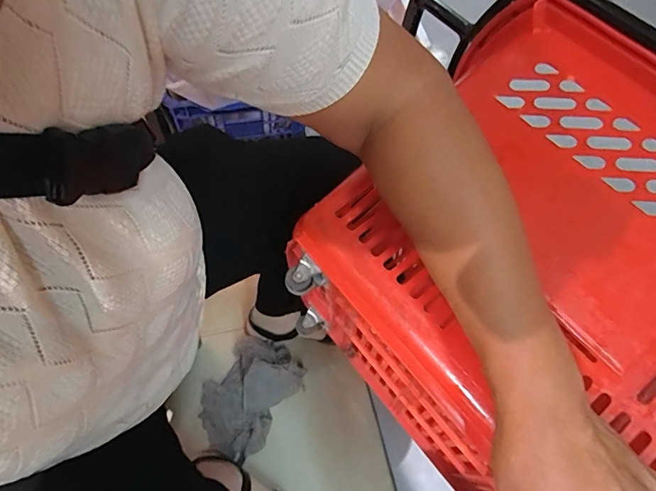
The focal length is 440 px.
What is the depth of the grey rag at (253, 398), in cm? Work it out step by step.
Endpoints: (281, 343), (211, 449)
True span ≈ 23.3 cm
Span in the image = √((281 - 211)² + (449 - 343)²) = 127 px
Distance from the camera = focal length × true span / span in the image = 440 × 23.3 / 127 = 80.7 cm
